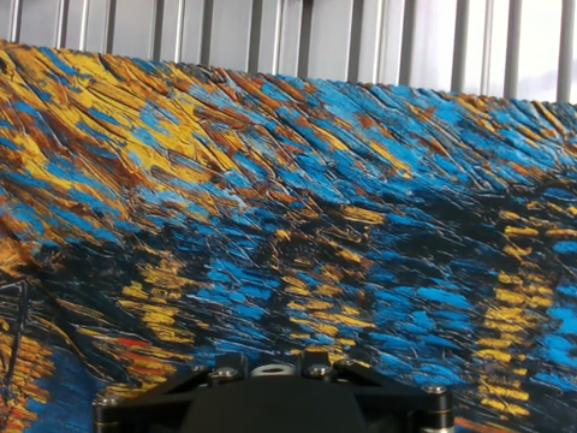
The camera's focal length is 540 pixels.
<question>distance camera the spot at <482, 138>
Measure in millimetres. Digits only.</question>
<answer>433</answer>
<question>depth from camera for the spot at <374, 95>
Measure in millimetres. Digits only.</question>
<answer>435</answer>
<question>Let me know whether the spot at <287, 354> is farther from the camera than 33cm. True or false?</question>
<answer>true</answer>
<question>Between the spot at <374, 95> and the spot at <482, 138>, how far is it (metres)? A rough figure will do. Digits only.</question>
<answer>0.09</answer>
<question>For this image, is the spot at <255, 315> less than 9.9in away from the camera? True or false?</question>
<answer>false</answer>
